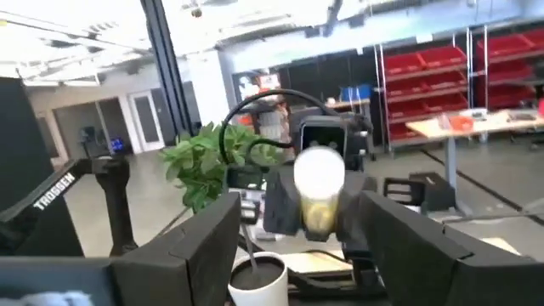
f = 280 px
Compute the depth of the spot at (x=475, y=99) in camera coordinates. Use m. Answer: 3.87 meters.
Roughly how far is the spot at (x=132, y=22) from the spot at (x=267, y=38) in the actual scene in m? Answer: 1.99 meters.
How far off is the spot at (x=267, y=38) from whoever took this picture in m? Answer: 4.38 meters.
Please tell me the depth of the spot at (x=358, y=279) as seen from the camera. Use m. Answer: 0.64 meters.
What's the camera depth reading for the spot at (x=132, y=22) in m? Answer: 3.91 meters.
Which lies at a shorter distance from the camera: the spot at (x=434, y=123) or the spot at (x=53, y=15)? Answer: The spot at (x=434, y=123).
